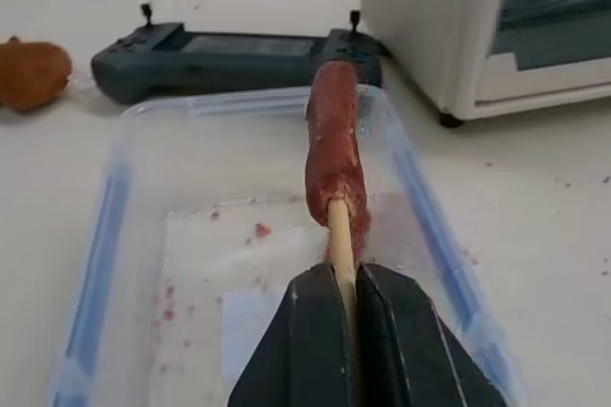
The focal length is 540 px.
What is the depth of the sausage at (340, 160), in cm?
14.5
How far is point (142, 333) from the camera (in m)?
0.25
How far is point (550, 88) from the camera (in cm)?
32.4
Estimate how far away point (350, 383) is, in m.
0.06
